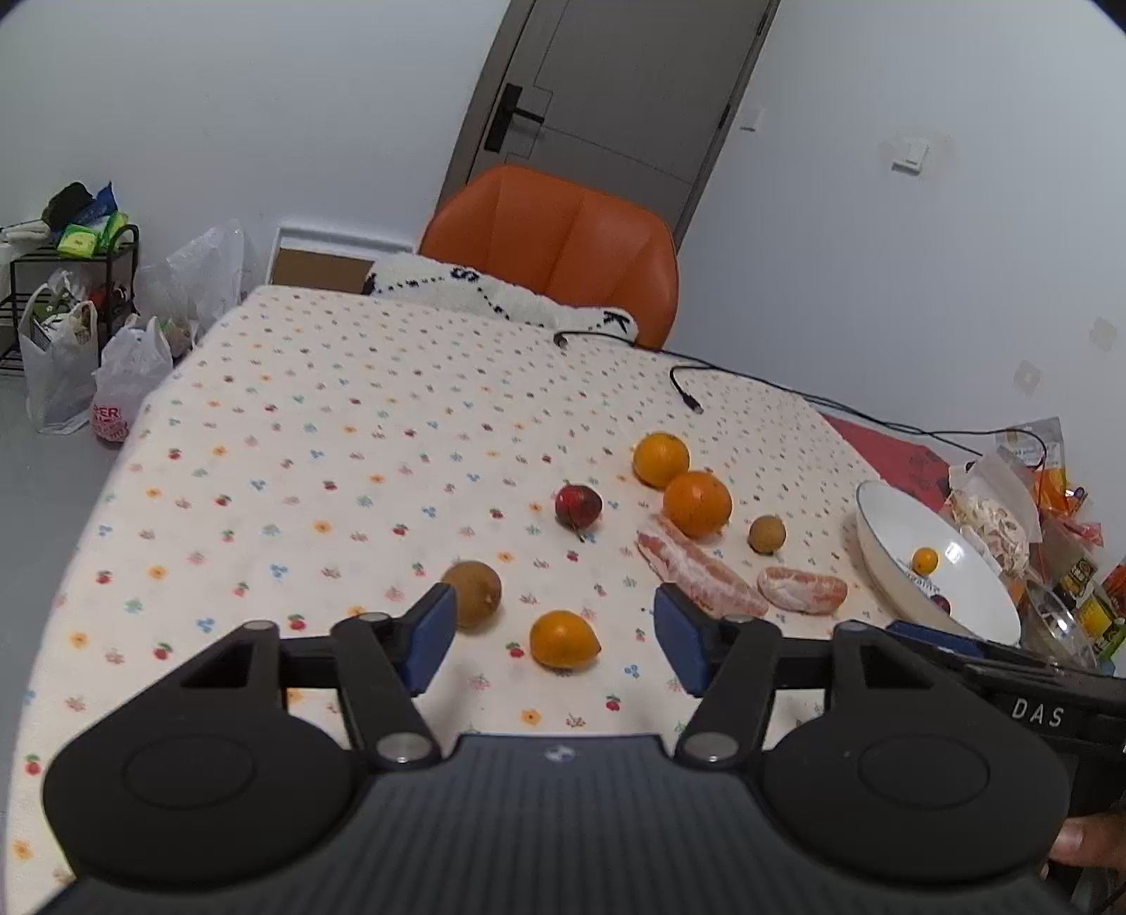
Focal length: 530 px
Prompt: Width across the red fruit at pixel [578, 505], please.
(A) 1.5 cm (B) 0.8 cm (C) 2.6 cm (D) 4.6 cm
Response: (C) 2.6 cm

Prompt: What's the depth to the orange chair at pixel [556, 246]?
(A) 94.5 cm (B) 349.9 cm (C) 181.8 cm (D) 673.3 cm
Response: (A) 94.5 cm

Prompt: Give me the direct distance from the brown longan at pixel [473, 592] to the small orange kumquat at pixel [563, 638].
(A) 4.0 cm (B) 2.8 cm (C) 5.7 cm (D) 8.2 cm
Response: (A) 4.0 cm

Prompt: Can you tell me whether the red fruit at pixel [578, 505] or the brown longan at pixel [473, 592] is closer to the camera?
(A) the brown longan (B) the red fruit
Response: (A) the brown longan

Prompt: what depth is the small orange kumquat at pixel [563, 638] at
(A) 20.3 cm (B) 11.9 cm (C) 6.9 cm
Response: (A) 20.3 cm

